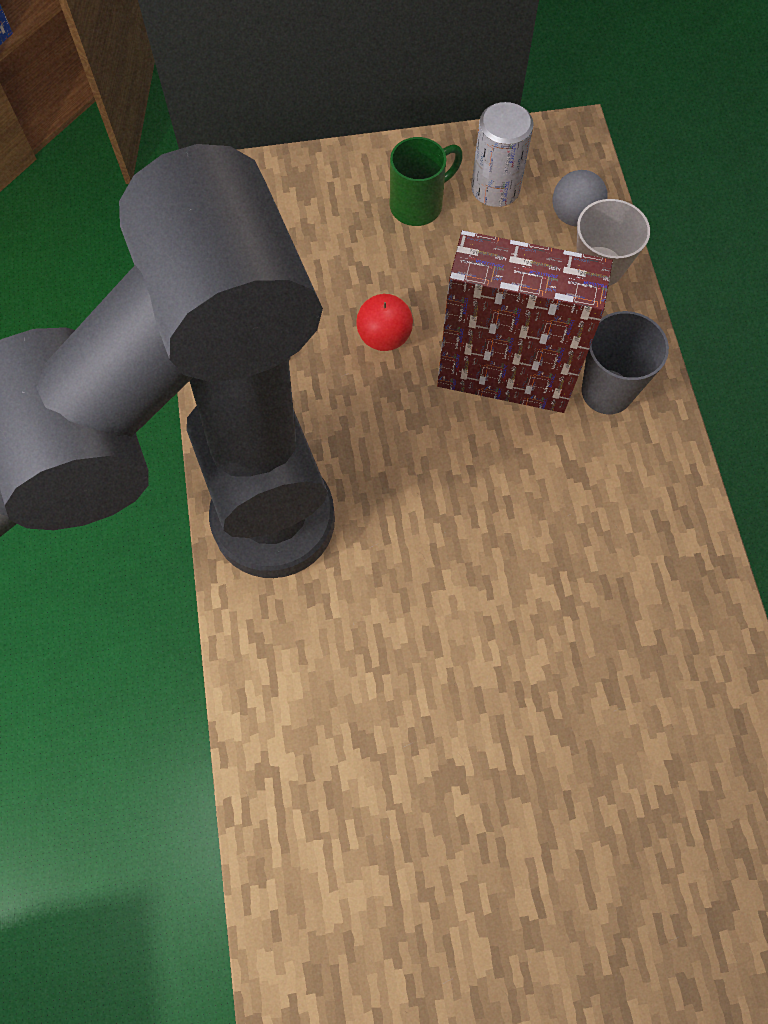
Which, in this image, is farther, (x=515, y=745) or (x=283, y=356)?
(x=515, y=745)

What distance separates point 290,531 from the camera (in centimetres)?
101.2

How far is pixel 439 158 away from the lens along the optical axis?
118.5 centimetres

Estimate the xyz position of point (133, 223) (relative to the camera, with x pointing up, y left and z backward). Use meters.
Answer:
(0.191, 0.166, -0.617)

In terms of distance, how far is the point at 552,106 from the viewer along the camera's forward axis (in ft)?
7.21

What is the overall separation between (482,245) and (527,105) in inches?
56.82

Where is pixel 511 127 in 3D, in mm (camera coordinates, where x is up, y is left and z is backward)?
(469, -155, -1135)

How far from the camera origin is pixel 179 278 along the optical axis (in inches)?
22.92

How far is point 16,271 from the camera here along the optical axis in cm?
202.1

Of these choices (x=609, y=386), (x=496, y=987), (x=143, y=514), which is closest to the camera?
(x=496, y=987)

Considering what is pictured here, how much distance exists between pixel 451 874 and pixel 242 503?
0.43 m

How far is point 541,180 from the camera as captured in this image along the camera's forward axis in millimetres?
1258

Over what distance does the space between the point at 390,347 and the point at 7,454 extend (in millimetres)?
562

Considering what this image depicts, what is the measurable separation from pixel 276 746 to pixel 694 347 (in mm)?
1374

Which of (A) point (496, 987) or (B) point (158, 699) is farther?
(B) point (158, 699)

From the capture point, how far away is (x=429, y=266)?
1.21 metres

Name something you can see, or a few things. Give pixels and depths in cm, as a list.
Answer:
- cup [612,233]: 119.1 cm
- can [501,153]: 114.6 cm

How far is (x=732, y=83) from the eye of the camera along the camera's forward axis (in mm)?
2225
